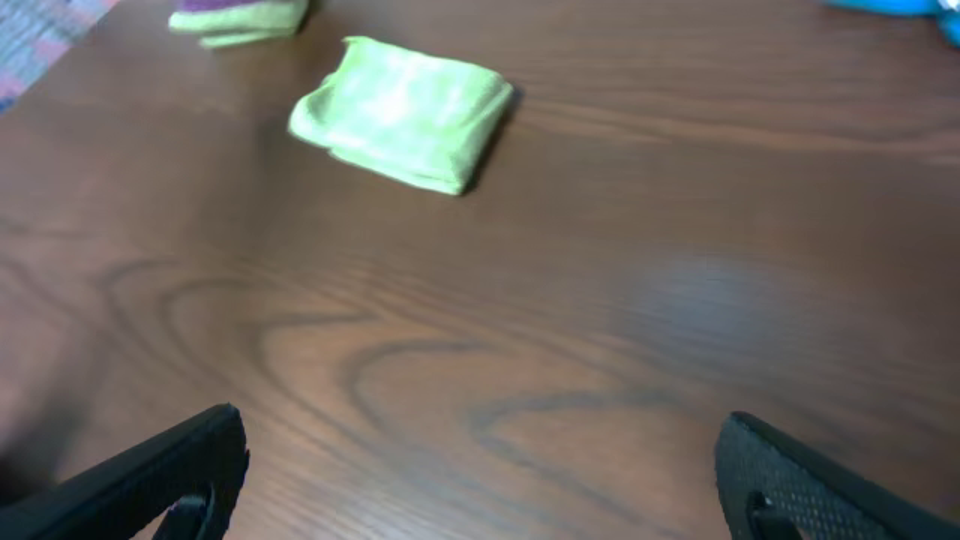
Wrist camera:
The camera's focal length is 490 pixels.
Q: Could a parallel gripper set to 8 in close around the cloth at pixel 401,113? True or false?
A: True.
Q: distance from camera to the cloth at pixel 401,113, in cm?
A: 38.7 cm.
